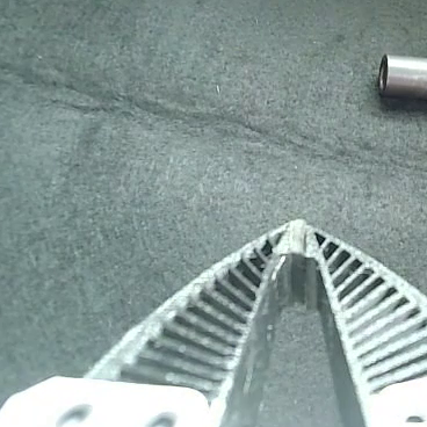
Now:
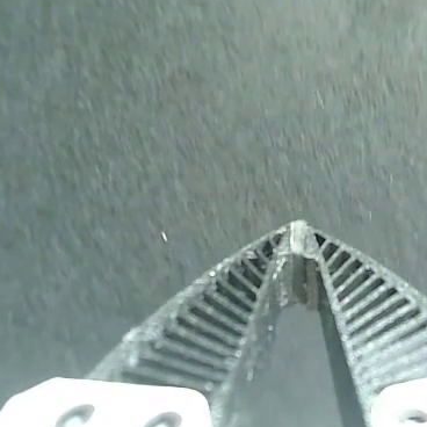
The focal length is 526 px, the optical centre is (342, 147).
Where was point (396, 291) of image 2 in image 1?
on the gripper
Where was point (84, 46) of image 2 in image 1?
out of view
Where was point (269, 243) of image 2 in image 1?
on the gripper
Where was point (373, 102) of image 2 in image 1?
[92, 254]
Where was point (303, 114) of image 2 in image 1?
[17, 280]
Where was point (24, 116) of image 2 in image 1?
out of view
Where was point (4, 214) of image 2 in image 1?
out of view
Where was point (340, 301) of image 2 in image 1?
on the gripper
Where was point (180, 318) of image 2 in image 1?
on the gripper
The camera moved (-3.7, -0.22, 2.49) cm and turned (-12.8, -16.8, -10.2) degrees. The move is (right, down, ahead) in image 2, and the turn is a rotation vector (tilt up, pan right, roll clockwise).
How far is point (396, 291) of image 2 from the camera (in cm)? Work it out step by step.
In image 1: it moves with the camera, so can't triangulate
Depth ≈ 9.8 cm
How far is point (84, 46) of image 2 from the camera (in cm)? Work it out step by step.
In image 1: out of view, so can't triangulate
Depth ≈ 16.3 cm
